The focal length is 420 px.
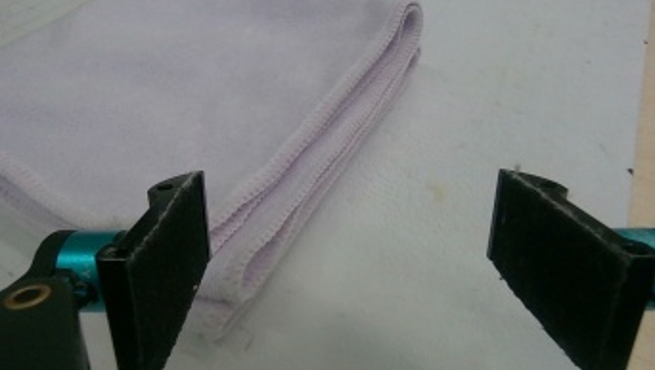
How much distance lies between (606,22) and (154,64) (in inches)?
11.29

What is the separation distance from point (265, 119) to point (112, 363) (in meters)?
0.105

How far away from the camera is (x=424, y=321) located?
14.4 cm

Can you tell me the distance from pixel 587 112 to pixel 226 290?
202mm

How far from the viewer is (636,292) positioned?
0.066 m

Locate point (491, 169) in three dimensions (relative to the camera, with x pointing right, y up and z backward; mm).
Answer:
(74, 7, -192)

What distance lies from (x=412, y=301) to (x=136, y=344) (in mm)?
104

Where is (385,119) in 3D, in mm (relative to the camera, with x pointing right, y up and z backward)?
(29, 33, -214)

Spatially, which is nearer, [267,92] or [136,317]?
[136,317]

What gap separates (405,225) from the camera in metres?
0.170

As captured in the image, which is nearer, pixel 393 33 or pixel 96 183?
pixel 96 183

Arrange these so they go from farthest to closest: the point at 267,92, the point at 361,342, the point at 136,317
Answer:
the point at 267,92 > the point at 361,342 > the point at 136,317

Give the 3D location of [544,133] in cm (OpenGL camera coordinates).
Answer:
(10.6, 2.5, -20.9)

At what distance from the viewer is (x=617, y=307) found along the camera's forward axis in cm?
6.7

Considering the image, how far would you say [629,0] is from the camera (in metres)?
0.304

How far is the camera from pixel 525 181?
0.090 meters

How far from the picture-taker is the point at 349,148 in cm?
18.5

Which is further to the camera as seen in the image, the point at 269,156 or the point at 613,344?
the point at 269,156

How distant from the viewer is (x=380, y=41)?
7.55 inches

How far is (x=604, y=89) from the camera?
9.19 inches

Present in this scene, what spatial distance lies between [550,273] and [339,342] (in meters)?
0.077

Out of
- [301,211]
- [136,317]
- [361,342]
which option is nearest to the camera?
[136,317]

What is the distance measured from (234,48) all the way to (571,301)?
0.181m
